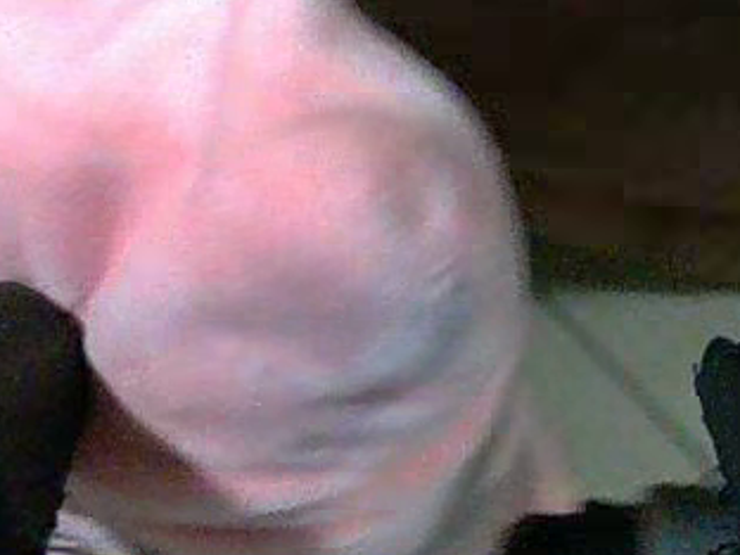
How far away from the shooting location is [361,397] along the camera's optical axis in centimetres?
9.6

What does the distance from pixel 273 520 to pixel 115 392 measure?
0.028 m

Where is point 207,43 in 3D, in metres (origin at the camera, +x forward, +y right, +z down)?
(0.089, -0.015, -0.022)

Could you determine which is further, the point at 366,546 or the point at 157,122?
the point at 366,546

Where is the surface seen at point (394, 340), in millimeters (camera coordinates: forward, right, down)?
(90, 2, 6)

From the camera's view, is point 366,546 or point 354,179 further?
point 366,546

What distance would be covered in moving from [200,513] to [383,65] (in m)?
0.055

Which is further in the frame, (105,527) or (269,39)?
(105,527)

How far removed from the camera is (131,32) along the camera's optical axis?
3.58 inches

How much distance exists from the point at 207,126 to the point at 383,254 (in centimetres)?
2.0

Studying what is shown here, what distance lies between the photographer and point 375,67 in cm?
8.8

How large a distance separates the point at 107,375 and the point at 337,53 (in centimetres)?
3.8

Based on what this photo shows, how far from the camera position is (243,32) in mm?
88

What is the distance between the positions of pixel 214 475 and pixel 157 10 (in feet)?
0.159

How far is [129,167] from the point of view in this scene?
8.8cm

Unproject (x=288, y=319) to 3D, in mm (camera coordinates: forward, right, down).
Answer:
(87, -7, 4)

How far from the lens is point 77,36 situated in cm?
9.2

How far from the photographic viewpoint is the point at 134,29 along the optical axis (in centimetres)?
9.1

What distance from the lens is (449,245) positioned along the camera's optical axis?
88 millimetres

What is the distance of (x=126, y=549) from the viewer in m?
0.119

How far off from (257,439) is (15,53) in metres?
0.046
